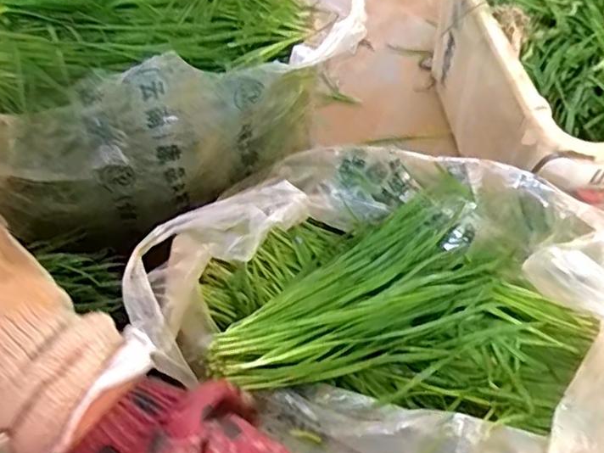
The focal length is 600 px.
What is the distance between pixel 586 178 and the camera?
2.822 feet

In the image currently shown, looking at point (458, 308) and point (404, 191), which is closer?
point (458, 308)

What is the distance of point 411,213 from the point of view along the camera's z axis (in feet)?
2.621

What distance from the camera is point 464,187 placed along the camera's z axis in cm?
83.8

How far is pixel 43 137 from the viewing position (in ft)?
2.422

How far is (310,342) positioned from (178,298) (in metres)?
0.141

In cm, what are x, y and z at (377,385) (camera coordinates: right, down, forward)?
(8.0, 16.9, 66.4)

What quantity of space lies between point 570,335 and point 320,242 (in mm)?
300

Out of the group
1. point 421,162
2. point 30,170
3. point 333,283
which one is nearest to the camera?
point 333,283

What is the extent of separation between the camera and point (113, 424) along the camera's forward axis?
222 millimetres

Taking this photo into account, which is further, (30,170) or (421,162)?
(421,162)

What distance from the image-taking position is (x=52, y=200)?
2.578 feet

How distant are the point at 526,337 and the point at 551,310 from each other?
5.0cm

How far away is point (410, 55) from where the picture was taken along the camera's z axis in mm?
1368

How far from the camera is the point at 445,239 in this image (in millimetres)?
789

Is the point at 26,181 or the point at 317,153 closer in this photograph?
the point at 26,181

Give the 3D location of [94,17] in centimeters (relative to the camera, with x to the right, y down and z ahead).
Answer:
(-28.5, -28.8, 79.8)

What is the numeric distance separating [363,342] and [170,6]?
1.682 ft

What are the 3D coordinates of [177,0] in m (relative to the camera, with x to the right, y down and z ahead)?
(-0.167, -0.305, 0.788)

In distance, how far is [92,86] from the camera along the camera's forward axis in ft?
2.482

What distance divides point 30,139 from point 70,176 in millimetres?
67

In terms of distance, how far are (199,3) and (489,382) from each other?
59.1 centimetres

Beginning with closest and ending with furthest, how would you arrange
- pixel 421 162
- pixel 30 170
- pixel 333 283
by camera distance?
pixel 333 283 → pixel 30 170 → pixel 421 162
